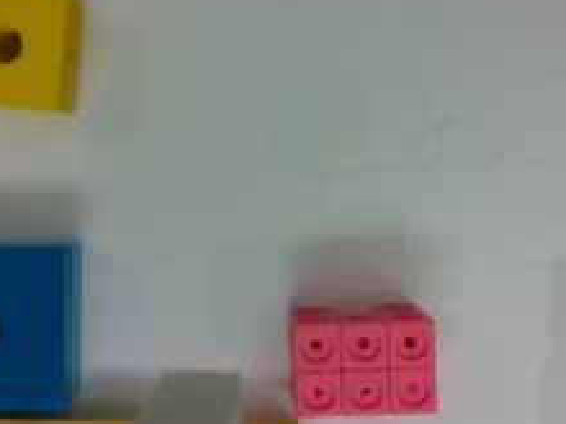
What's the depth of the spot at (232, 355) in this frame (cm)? 36 cm from the camera.
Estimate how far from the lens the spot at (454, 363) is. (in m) Approximately 0.37 m.
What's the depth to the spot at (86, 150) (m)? It's 0.36 m away.
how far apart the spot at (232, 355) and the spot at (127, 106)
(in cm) 12 cm
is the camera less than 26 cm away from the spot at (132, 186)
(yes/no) no
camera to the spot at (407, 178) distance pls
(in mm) 363 mm from the camera.
